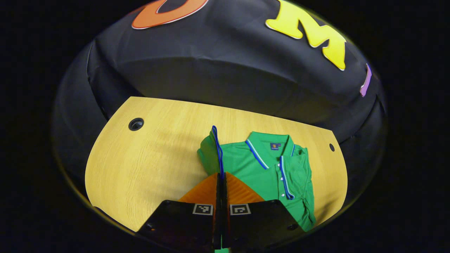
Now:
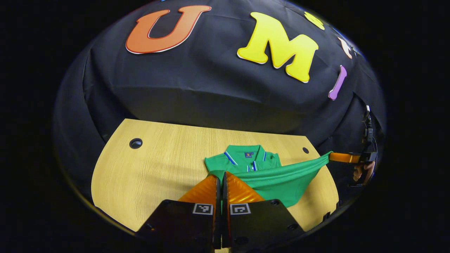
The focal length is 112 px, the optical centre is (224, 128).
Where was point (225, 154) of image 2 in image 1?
[246, 142]
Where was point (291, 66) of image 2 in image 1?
[328, 49]
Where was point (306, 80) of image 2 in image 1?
[342, 68]
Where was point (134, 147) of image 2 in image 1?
[134, 128]
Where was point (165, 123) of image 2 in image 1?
[176, 101]
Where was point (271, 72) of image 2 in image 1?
[307, 49]
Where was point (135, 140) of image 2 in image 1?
[137, 120]
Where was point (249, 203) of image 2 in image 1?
on the gripper
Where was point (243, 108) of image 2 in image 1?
[273, 87]
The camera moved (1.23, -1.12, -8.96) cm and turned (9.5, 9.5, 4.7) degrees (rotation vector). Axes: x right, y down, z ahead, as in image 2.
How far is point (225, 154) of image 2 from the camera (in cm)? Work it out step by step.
In image 1: (246, 142)
Lens distortion: small
Corrected for the turn = (246, 142) rotated by (-9.5, -9.5, -4.7) degrees = (229, 160)
Parallax in y = 160 - 154 = 6 px, too small to triangulate
Depth by eye: about 38.0 cm
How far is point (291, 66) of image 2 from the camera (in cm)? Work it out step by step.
In image 1: (328, 49)
Lens distortion: too large to triangulate
Depth by eye: about 31.4 cm
